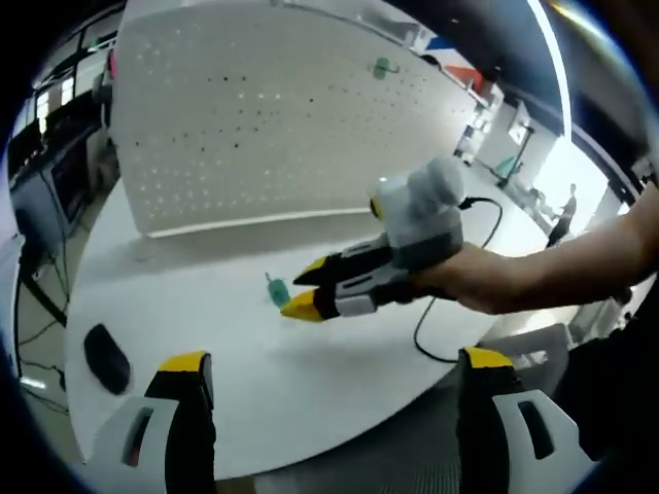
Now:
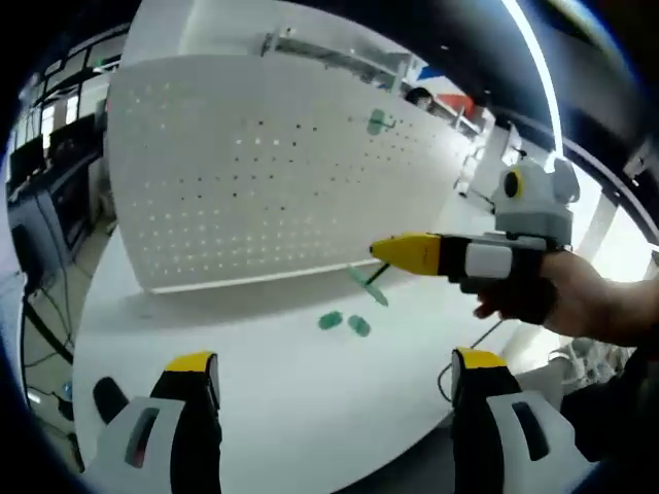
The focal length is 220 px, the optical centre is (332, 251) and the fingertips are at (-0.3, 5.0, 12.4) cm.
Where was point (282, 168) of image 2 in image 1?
[283, 114]
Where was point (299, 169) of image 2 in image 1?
[300, 115]
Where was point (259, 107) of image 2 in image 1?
[263, 58]
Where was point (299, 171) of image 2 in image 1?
[299, 117]
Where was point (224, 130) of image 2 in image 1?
[228, 79]
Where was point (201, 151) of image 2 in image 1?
[203, 100]
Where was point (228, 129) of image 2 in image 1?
[231, 79]
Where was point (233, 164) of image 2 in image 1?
[234, 111]
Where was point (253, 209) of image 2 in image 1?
[253, 154]
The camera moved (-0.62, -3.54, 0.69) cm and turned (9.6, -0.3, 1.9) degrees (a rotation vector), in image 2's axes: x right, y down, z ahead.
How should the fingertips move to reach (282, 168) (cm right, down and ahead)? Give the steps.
Match in image 1: (283, 114)
Lens distortion: too large to triangulate
Depth ≈ 29.1 cm
Right of the camera ≈ -7.1 cm
Down from the camera ≈ -11.8 cm
From the fingertips = (right, down, depth) − fingertips = (-7.1, -11.8, 29.1) − (-0.3, 5.0, 12.4) = (-6.8, -16.8, 16.7) cm
Between the fingers? no
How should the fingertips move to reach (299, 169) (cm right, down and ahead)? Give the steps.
Match in image 1: (300, 115)
Lens distortion: too large to triangulate
Depth ≈ 30.4 cm
Right of the camera ≈ -4.9 cm
Down from the camera ≈ -12.1 cm
From the fingertips = (right, down, depth) − fingertips = (-4.9, -12.1, 30.4) − (-0.3, 5.0, 12.4) = (-4.6, -17.1, 18.0) cm
Between the fingers? no
